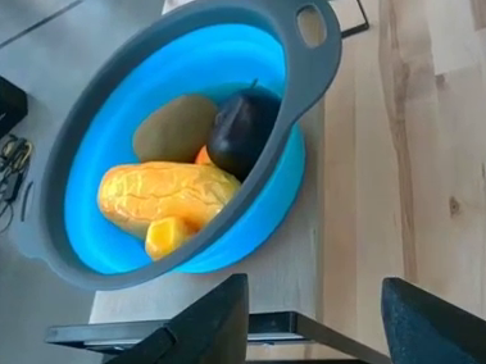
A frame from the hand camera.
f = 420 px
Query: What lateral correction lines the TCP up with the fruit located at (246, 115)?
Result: Should be 3.0 cm left.
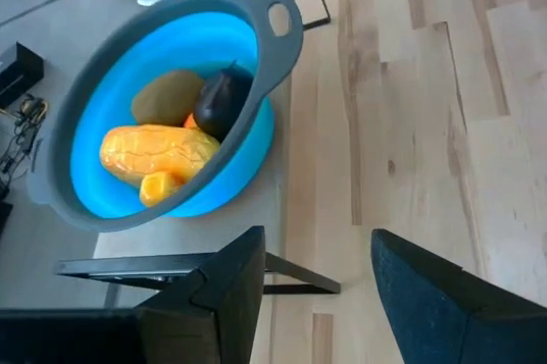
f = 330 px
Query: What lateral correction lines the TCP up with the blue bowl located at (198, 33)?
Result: Should be 8.7 cm left.
